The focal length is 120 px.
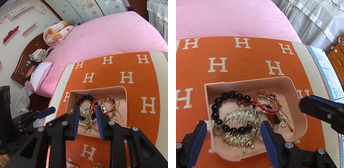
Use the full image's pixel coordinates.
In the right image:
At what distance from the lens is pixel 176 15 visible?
0.537 meters

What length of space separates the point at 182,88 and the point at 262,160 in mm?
225

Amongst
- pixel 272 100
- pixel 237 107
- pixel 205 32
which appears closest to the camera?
pixel 237 107

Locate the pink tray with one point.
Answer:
(282, 80)

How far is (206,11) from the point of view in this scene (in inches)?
24.10

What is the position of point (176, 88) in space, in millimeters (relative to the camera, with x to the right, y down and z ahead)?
(-179, 7, 207)

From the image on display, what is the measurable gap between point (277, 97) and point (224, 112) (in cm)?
12.3

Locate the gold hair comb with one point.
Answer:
(240, 123)

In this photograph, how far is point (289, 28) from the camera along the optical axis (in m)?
0.738

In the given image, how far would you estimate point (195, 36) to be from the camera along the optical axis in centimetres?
46.9

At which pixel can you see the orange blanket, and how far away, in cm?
[191, 123], 18.5 cm

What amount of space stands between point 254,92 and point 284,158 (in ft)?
0.625

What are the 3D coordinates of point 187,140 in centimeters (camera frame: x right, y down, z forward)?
(-5.5, 4.5, 7.1)

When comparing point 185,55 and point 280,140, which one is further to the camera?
point 185,55

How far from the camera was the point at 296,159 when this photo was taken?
0.208ft

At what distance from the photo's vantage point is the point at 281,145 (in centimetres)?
8.2

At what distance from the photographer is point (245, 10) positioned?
726 millimetres

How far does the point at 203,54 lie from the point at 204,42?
4.9 centimetres

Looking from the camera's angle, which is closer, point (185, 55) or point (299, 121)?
point (299, 121)

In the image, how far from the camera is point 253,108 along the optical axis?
0.204 meters
